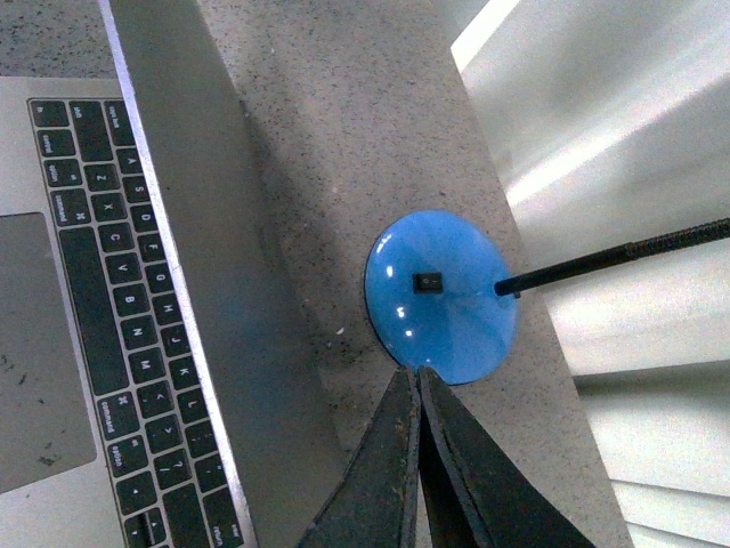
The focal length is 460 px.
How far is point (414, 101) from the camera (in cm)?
41.4
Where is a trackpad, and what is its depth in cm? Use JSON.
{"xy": [47, 440], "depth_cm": 22.0}
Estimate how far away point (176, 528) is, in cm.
23.4
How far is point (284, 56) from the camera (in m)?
0.361
